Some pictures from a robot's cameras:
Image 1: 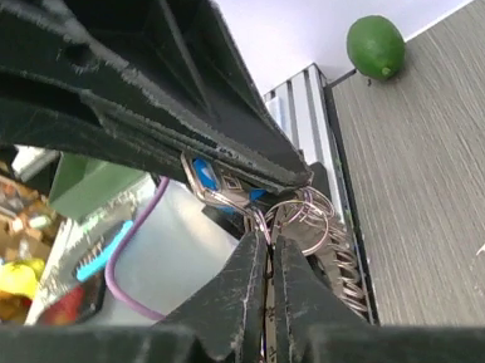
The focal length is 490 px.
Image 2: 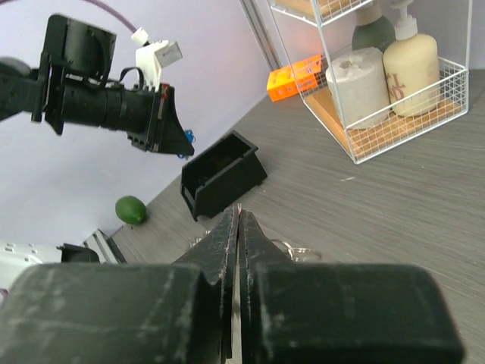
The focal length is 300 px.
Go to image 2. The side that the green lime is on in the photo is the left.
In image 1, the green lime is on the right.
